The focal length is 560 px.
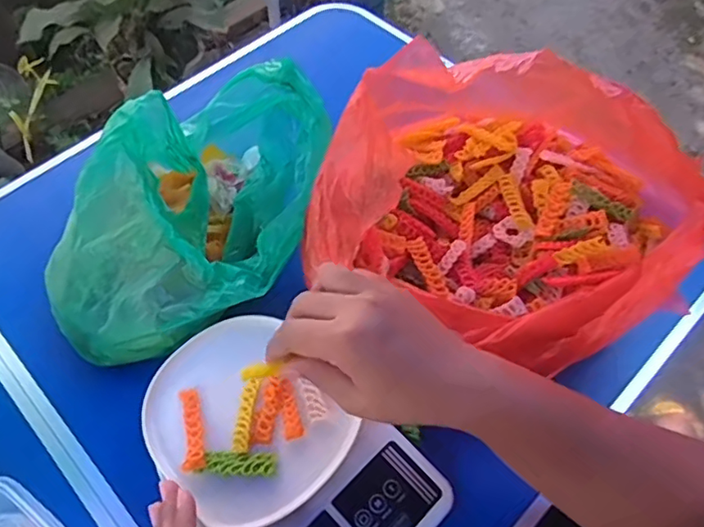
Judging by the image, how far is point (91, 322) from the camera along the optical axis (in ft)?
1.557

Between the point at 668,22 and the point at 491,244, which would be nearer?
the point at 491,244

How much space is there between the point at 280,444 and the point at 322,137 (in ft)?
0.829

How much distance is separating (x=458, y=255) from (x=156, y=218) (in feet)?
0.846

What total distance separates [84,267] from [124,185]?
7.9cm

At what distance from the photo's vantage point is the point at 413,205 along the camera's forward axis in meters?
0.521

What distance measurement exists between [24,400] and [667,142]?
0.537 m

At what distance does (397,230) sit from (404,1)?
1.646 metres

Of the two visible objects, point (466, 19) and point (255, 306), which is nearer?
point (255, 306)

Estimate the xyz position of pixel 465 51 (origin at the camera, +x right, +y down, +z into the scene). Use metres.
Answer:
(0.359, -0.674, 1.798)

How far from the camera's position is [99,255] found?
479mm

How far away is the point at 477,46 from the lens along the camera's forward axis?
1787 mm

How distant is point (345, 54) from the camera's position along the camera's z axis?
77.2 centimetres

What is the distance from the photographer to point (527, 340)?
1.411ft

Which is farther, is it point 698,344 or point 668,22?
point 668,22

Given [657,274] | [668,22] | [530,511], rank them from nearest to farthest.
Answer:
[657,274], [530,511], [668,22]

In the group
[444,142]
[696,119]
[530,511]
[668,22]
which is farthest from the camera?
[668,22]

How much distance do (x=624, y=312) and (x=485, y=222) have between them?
159 mm

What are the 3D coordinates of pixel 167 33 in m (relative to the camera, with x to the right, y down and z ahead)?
(-0.483, -0.603, 1.459)

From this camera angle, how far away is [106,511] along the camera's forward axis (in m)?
0.425

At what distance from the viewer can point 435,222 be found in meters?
0.520

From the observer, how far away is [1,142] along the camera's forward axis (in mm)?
1392

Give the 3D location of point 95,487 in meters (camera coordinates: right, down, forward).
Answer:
(-0.203, 0.177, 0.435)
